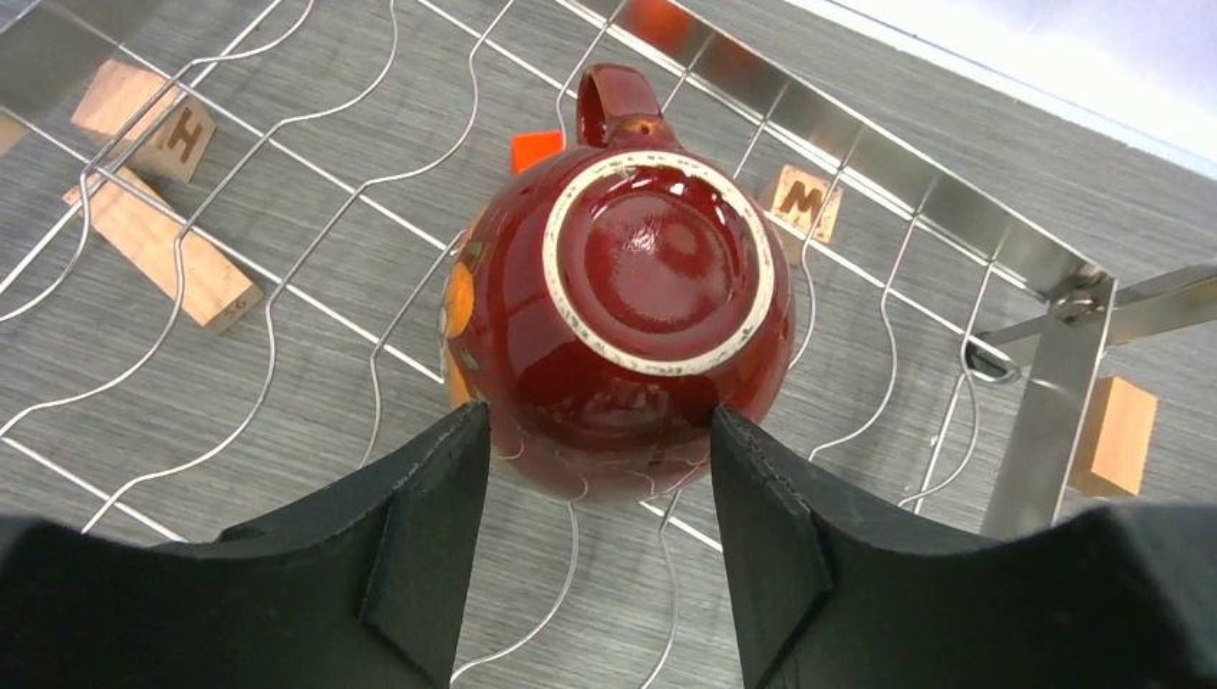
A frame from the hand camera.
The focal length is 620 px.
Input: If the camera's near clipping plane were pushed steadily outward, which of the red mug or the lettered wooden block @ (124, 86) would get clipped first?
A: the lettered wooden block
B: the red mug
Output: B
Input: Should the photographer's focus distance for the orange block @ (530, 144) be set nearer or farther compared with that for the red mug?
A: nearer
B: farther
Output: B
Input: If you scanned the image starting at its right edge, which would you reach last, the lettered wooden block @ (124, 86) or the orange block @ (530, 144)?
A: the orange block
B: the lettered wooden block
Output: B
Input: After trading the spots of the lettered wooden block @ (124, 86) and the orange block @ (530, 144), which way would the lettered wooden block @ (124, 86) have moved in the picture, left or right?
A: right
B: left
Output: A
